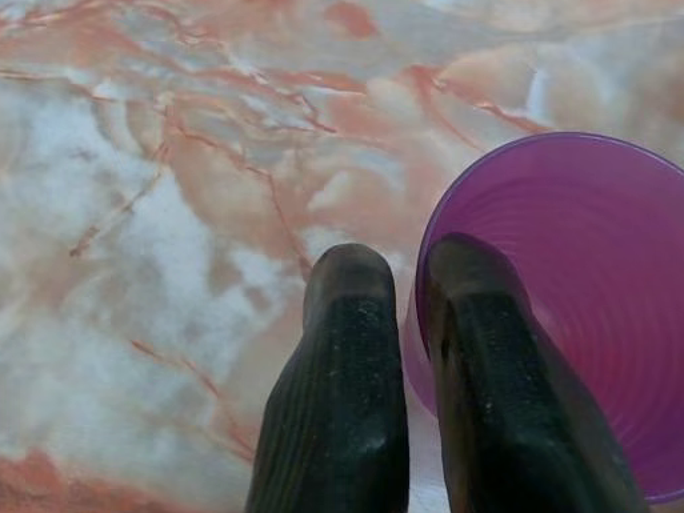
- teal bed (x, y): no teal bed in view
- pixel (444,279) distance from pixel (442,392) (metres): 0.02
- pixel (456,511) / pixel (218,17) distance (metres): 0.25
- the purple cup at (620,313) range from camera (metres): 0.14
